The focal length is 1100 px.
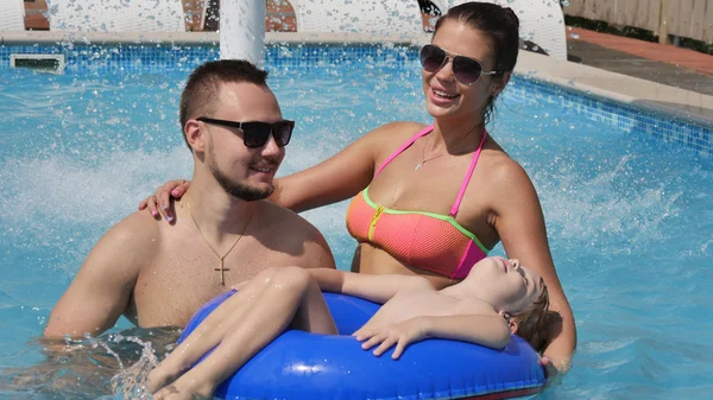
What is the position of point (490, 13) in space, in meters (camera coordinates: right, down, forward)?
(0.44, -0.61, 3.59)

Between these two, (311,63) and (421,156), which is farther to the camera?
(311,63)

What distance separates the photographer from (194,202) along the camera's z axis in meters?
3.41

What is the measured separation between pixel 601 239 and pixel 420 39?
470 centimetres

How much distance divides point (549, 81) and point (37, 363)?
6266mm

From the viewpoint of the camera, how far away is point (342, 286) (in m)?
3.40

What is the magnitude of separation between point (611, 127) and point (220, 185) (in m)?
5.43

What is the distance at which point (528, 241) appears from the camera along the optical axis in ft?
11.3

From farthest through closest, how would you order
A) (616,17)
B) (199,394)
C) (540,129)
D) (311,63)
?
(616,17)
(311,63)
(540,129)
(199,394)

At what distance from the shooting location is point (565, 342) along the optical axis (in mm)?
3367

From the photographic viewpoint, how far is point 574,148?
770cm

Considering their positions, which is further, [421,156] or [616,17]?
[616,17]

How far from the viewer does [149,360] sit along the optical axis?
10.8 feet

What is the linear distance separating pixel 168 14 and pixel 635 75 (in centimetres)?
435

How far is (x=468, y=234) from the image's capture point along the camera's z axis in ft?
11.7

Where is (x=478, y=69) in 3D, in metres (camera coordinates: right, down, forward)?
(0.40, -0.42, 3.56)

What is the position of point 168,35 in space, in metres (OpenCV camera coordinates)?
(-1.70, -1.49, 9.89)

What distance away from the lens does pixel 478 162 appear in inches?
141

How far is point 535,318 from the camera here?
330cm

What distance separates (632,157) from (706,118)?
543mm

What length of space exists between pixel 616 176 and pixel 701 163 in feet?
2.25

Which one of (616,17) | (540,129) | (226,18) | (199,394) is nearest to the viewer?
(199,394)

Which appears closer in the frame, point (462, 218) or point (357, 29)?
point (462, 218)
